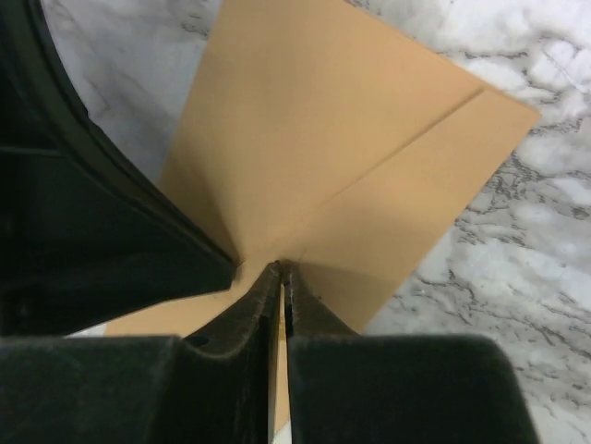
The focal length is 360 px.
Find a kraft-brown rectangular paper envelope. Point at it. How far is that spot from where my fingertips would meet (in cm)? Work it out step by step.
Where the fingertips would meet: at (284, 272), depth: about 14.9 cm
Kraft-brown rectangular paper envelope: at (333, 145), depth: about 13.1 cm
Ahead = object depth - fingertip depth = 13.1 - 14.9 = -1.8 cm
Right of the fingertips: about 1.9 cm
Down from the fingertips: about -4.8 cm
Distance = sqrt(ahead^2 + right^2 + down^2) = sqrt((-1.8)^2 + 1.9^2 + (-4.8)^2) = 5.5 cm
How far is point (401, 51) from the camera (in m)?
0.12
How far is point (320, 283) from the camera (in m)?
0.15
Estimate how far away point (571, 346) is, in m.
0.13
